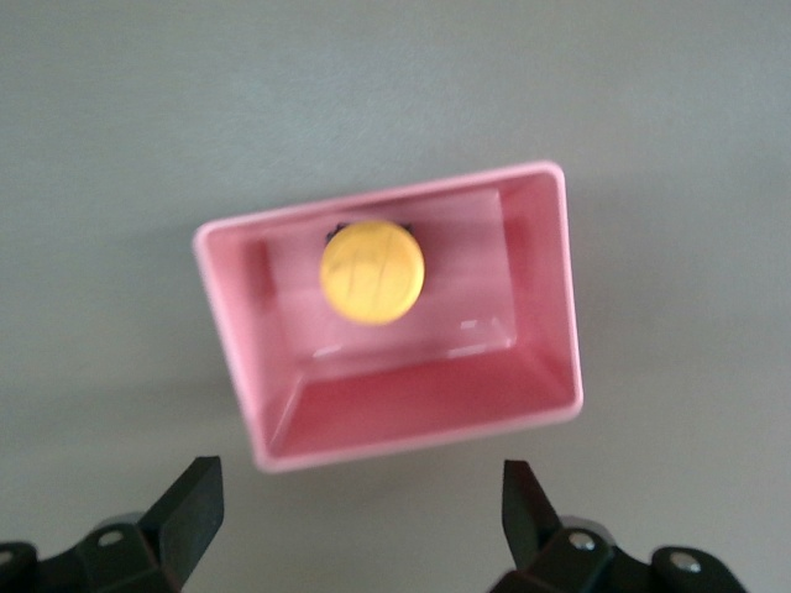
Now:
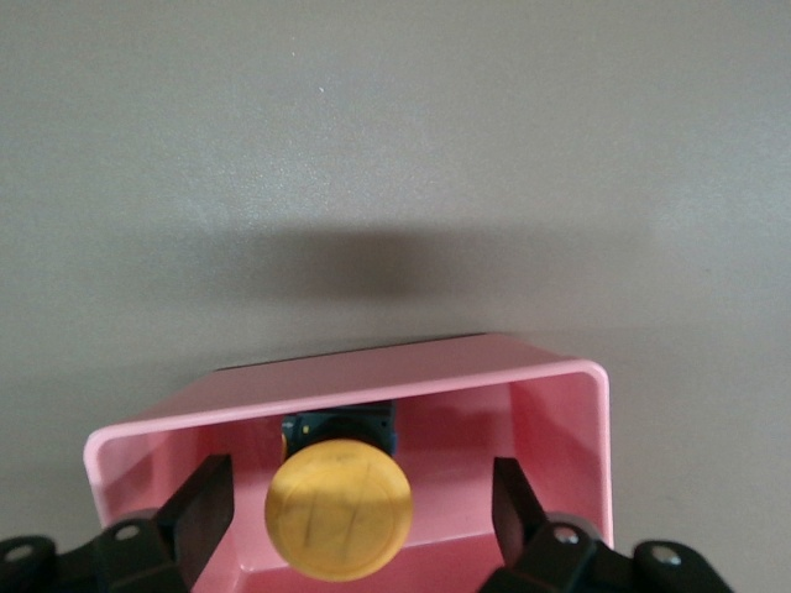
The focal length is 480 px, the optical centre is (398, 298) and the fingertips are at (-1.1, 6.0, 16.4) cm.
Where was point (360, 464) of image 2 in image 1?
[385, 233]
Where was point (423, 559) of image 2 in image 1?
[443, 369]
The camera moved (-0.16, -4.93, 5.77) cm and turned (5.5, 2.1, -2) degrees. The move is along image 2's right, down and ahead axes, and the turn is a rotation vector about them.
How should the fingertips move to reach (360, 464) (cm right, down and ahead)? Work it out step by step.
Same point in image 1: (385, 233)
Lens distortion: small
Without the rotation = (385, 233) rotated by (-5.5, -2.1, 2) degrees = (369, 279)
Disparity in y = 279 - 464 = -185 px
Pixels from centre = 279 - 298 = -19 px
Depth = (focal length * move down - pixels from centre * move ahead) / disparity = (480 * (-4.93) - (-19) * 5.77) / (-185) = (-2366.4 - (-109.63)) / (-185) = -2256.77 / (-185) = 12.2 cm
Right of the camera = (x - centre x) * depth / focal length = (360 - 398) * 12.2 / 480 = -1.0 cm
Down from the camera = (y - centre y) * depth / focal length = (464 - 298) * 12.2 / 480 = 4.2 cm
From the fingertips = (right, down, depth) - fingertips = (-1.0, 4.2, 12.2) - (-1.1, 6.0, 16.4) = (0.1, -1.8, -4.2) cm
If I closed now, would that point be between the fingertips? no
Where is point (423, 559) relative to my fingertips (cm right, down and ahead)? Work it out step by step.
Same point in image 1: (443, 369)
Lens distortion: small
Without the rotation = (443, 369) rotated by (-5.5, -2.1, 2) degrees = (423, 418)
Disparity in y = 418 - 559 = -141 px
Pixels from centre = 418 - 298 = 120 px
Depth = (focal length * move down - pixels from centre * move ahead) / disparity = (480 * (-4.93) - 120 * 5.77) / (-141) = (-2366.4 - 692.4) / (-141) = -3058.8 / (-141) = 21.7 cm
Right of the camera = (x - centre x) * depth / focal length = (423 - 398) * 21.7 / 480 = 1.1 cm
Down from the camera = (y - centre y) * depth / focal length = (559 - 298) * 21.7 / 480 = 11.8 cm
From the fingertips = (right, down, depth) - fingertips = (1.1, 11.8, 21.7) - (-1.1, 6.0, 16.4) = (2.2, 5.8, 5.3) cm
If I closed now, would that point be between the fingertips? no
